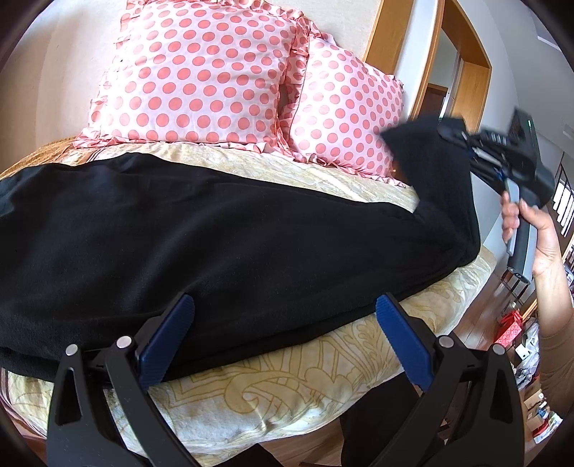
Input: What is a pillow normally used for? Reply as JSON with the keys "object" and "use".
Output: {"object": "pillow", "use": "supporting the head while resting or sleeping"}
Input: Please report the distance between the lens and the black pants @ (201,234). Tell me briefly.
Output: Relative to the camera, the black pants @ (201,234) sits at a depth of 15.8 cm.
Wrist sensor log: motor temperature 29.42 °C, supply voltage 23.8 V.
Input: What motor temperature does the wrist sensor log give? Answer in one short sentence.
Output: The motor temperature is 29.42 °C.
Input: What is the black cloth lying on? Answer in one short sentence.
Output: The black cloth is lying on the bed.
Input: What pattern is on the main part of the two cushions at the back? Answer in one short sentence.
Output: They have pink polka dots on a pale background.
